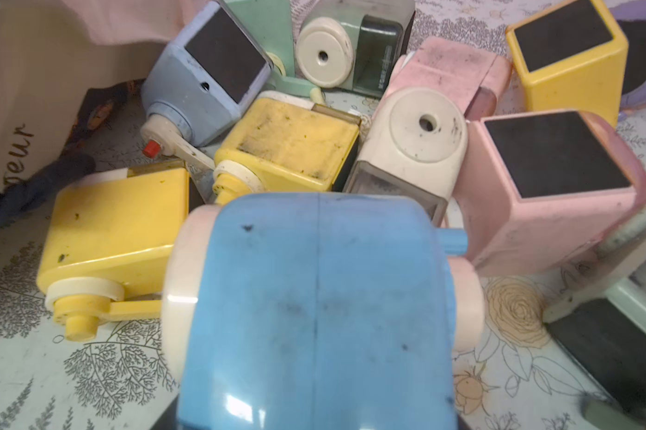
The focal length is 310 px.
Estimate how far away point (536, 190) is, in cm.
13.3
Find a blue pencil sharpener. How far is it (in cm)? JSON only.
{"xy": [314, 322], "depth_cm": 6.1}
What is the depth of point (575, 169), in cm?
13.6
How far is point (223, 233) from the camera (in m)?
0.072
